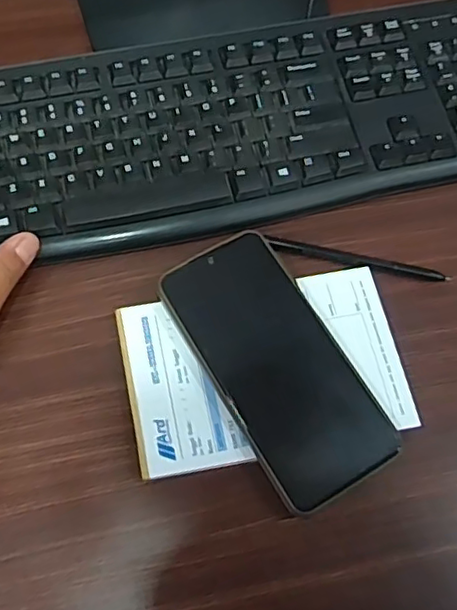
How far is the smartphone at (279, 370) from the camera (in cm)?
36.5
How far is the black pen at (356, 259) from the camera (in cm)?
39.7
